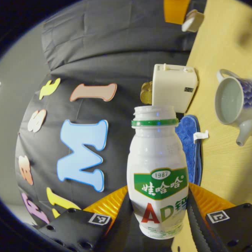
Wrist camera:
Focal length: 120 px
- Find the depth of the bottle at (158, 171). Answer in cm. Reply in plain English.
- In this image, the depth of the bottle at (158, 171) is roughly 8.1 cm.
- How much distance separates the camera from the toaster at (175, 86), in cm? Reply in plain English.
- The depth at the toaster at (175, 86) is 37.8 cm.
- Seen from the camera, which is farther off, pixel (60, 98) or pixel (123, 146)? Reply in plain English.
- Between pixel (60, 98) and pixel (123, 146), the object deeper in the scene is pixel (60, 98).
